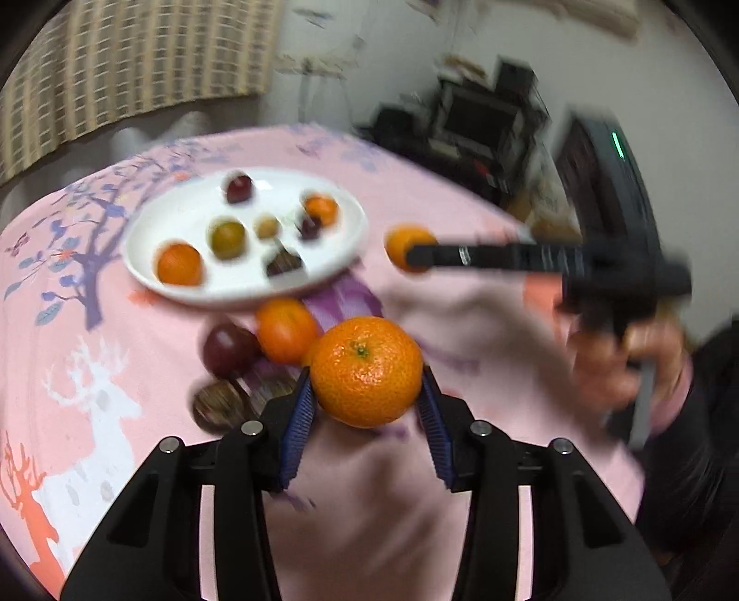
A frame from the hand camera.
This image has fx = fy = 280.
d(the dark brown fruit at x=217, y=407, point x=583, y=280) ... 0.19 m
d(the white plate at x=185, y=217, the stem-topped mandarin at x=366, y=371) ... 0.31 m
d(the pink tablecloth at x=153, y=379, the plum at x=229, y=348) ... 0.07 m
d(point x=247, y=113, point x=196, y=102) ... 0.23 m
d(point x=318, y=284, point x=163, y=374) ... 0.15 m
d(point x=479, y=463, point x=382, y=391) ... 0.04 m
